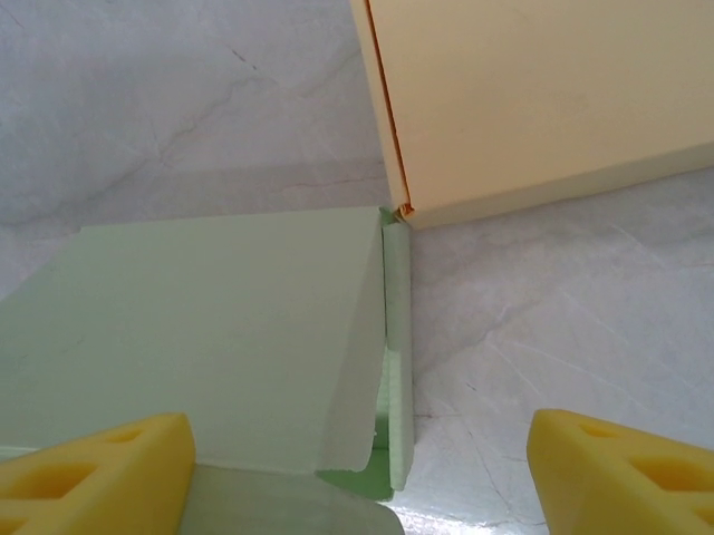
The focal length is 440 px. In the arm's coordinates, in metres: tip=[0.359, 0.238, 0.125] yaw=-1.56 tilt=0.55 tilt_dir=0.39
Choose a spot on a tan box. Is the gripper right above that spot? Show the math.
Tan box: pixel (514, 105)
Where the gripper would land: (403, 369)
Offset right in the picture ≈ 0.041 m
Offset up in the picture ≈ 0.094 m
Picture right, in the arm's axes = (cos(yaw), sin(yaw)) = (cos(-1.56), sin(-1.56)) = (0.011, -1.000)
Picture up, in the arm's axes = (-sin(yaw), cos(yaw)) = (1.000, 0.011)
Move = offset right * picture right + offset up * picture up = 0.041 * (0.011, -1.000) + 0.094 * (1.000, 0.011) = (0.094, -0.040) m
New position = tip + move = (0.359, 0.238) + (0.094, -0.040) = (0.453, 0.198) m
Distance to move = sqrt(0.094^2 + (-0.040)^2) = 0.102 m
Lined up (within 0.02 m)? 0.102 >= 0.02, so no
